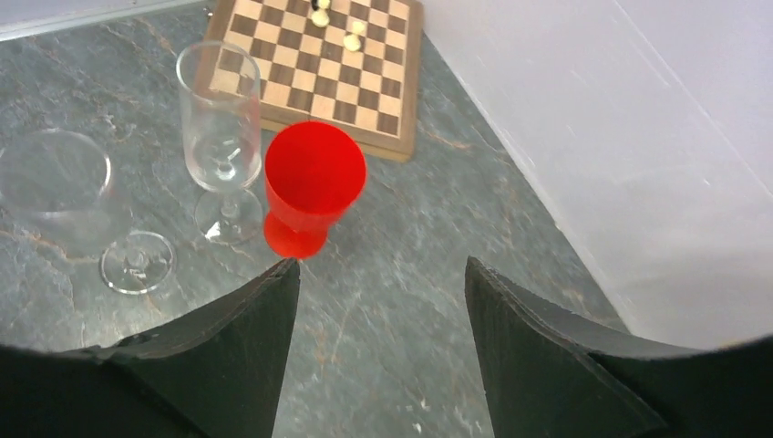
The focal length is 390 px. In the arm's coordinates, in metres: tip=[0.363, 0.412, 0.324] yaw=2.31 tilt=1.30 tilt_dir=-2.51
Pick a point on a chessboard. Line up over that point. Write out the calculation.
Chessboard: at (334, 86)
Where the gripper would land: (284, 343)
Gap right in the picture ~ 0.030 m
Gap up in the picture ~ 0.325 m
Picture right, in the arm's axes = (cos(yaw), sin(yaw)) = (cos(2.31), sin(2.31)) = (-0.674, 0.739)
Picture up, in the arm's axes = (-sin(yaw), cos(yaw)) = (-0.739, -0.674)
Move = gap right * picture right + gap up * picture up = 0.030 * (-0.674, 0.739) + 0.325 * (-0.739, -0.674) = (-0.260, -0.197) m
Goal = tip + move = (0.363, 0.412) + (-0.260, -0.197) = (0.103, 0.215) m
Distance to move = sqrt((-0.260)**2 + (-0.197)**2) = 0.326 m
Lined up before moving (within 0.02 m)? 0.326 >= 0.02, so no
